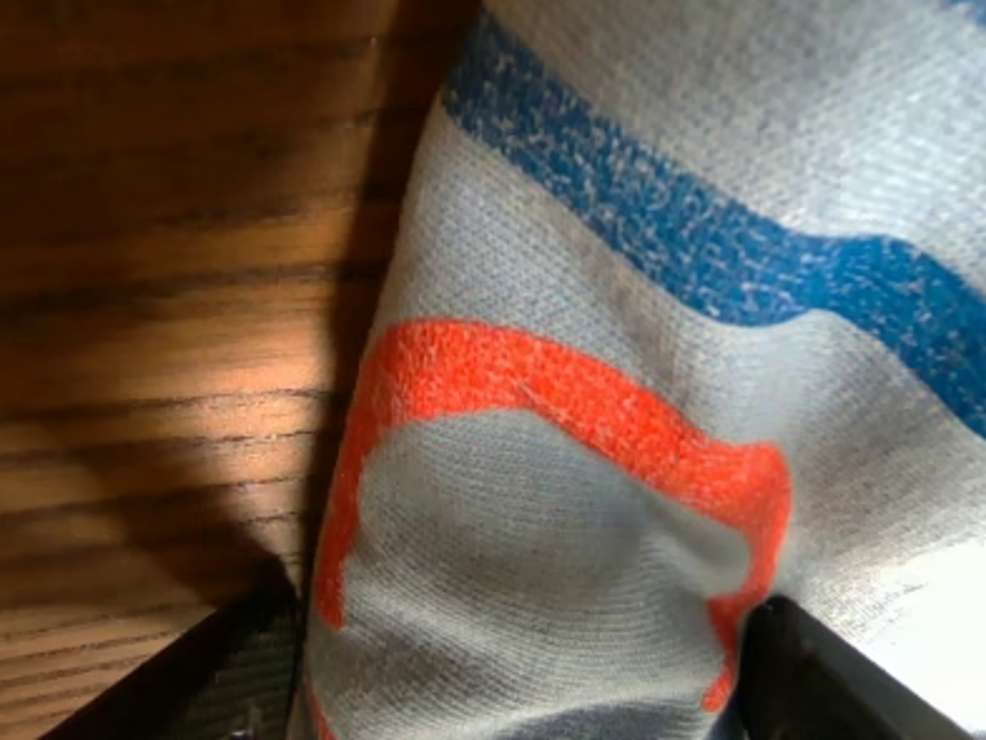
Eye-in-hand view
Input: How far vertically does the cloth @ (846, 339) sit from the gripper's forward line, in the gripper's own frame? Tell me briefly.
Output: A correction of 1.5 inches up.
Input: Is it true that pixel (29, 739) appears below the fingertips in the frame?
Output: Yes.
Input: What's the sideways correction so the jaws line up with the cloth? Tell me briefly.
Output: Something like 1.2 inches to the right.
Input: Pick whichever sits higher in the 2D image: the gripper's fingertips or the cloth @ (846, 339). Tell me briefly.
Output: The cloth @ (846, 339) is higher in the 2D image.
